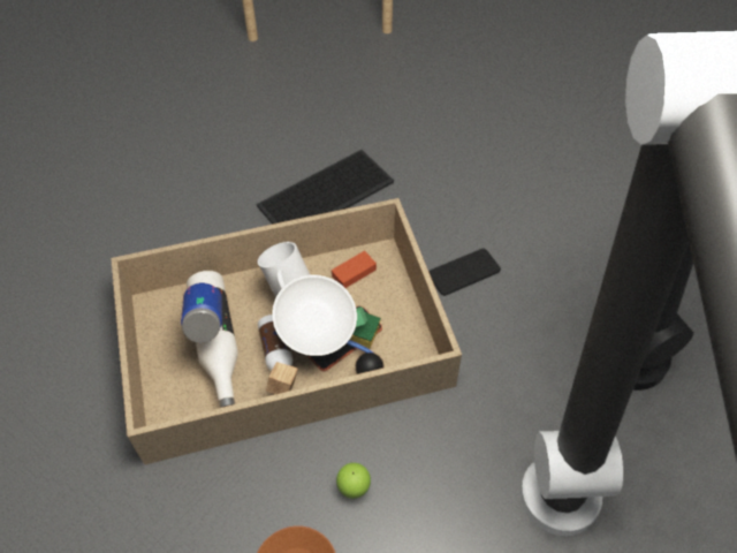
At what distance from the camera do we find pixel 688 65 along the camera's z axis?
69.9 cm

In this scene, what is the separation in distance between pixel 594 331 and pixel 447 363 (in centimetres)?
44.6

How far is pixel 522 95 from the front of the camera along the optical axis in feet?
6.557

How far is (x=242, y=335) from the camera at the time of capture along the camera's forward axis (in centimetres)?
155.3

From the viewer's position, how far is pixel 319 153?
1.872m

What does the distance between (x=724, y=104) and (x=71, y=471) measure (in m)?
1.216

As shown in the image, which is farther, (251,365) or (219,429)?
(251,365)

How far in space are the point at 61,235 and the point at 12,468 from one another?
1.815ft

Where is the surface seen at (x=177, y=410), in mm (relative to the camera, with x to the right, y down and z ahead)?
(-363, 255, 1453)

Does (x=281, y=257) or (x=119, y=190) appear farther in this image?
(x=119, y=190)

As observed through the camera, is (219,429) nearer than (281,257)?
Yes

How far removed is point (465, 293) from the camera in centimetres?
161.7

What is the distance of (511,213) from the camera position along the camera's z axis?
5.744 ft

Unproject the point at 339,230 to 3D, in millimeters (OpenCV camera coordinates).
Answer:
(-63, -97, 1634)

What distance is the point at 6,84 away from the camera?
2.037 metres

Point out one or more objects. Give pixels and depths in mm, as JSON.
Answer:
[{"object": "phone", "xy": [464, 272], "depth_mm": 1640}, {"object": "bowl", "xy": [314, 315], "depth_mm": 1477}, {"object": "ball", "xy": [369, 363], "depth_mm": 1449}, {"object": "jar", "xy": [202, 312], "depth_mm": 1369}]

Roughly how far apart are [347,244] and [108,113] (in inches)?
30.30

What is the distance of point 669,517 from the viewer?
1327 mm
